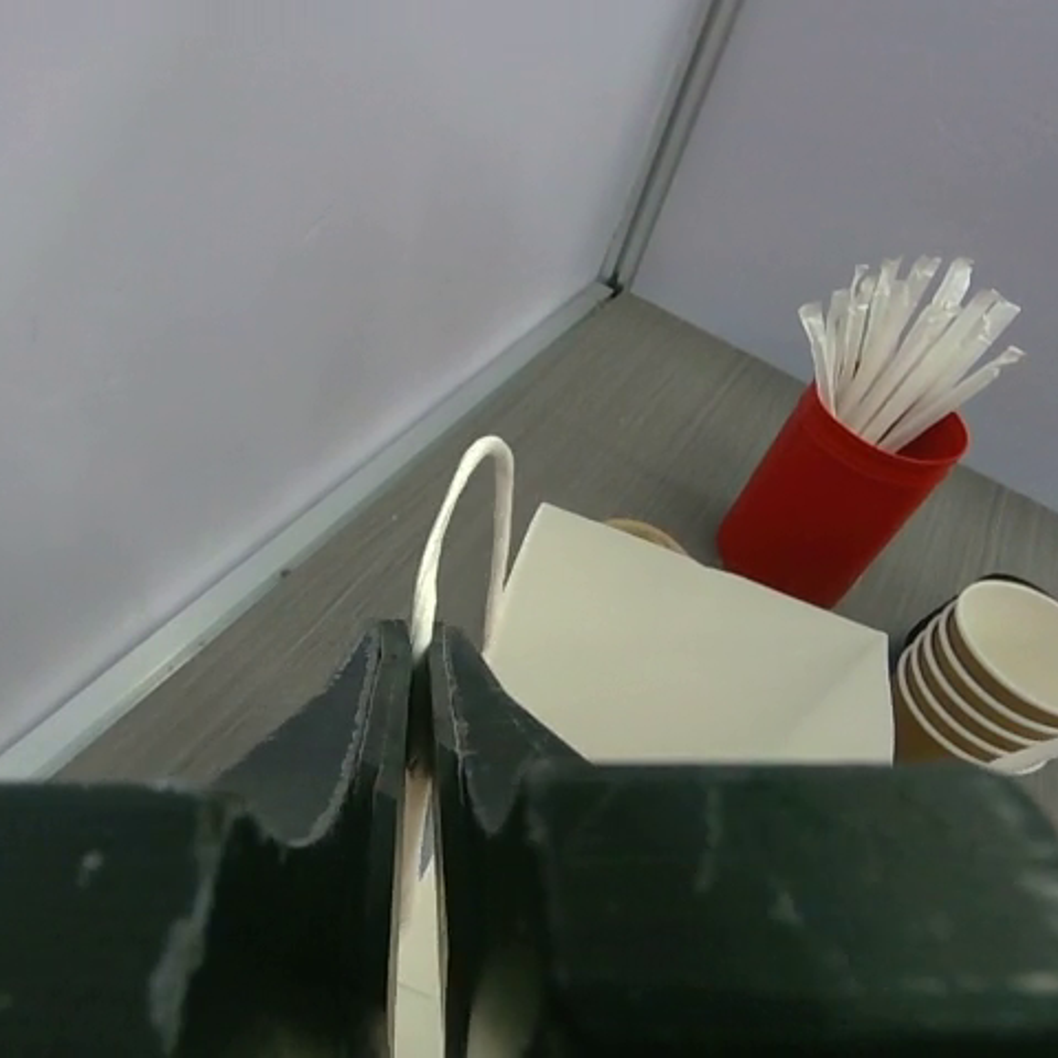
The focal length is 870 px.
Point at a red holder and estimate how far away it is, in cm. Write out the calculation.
Position in the image: (825, 497)
Edge pixels: (772, 447), (900, 528)
Size in the image = √((900 − 772)² + (528 − 447)²) = 151 px
Actual size ≈ 10.0 cm
Distance = focal length × actual size ÷ size in the image = 870 × 10.0 ÷ 151 = 57.6 cm
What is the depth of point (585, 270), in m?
0.90
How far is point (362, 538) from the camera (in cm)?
61.2
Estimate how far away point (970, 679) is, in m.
0.44
